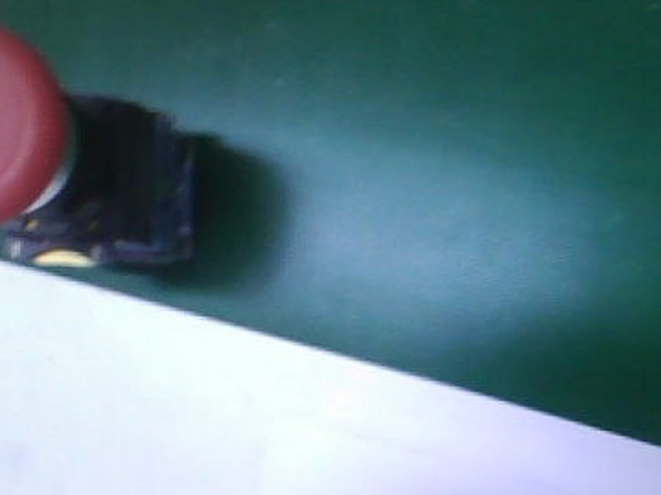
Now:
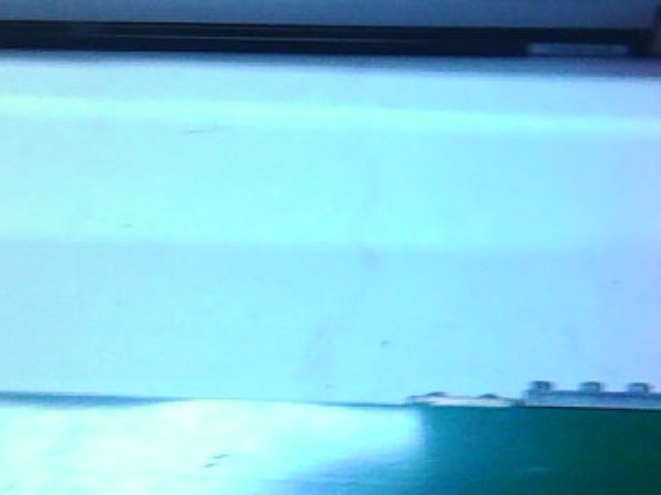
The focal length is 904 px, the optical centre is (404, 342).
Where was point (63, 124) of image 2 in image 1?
out of view
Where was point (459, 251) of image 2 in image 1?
out of view
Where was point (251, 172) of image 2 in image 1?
out of view
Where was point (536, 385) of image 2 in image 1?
out of view
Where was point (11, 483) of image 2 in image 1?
out of view
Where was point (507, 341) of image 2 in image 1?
out of view
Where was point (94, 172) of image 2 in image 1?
out of view
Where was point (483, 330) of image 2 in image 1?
out of view
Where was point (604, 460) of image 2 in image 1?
out of view
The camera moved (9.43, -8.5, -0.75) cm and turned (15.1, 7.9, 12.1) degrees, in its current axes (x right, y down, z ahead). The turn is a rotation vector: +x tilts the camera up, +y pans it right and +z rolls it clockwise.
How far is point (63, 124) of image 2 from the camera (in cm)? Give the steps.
In image 1: out of view, so can't triangulate
Depth ~ 35.9 cm
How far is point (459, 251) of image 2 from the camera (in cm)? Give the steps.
In image 1: out of view, so can't triangulate
Depth ~ 34.0 cm
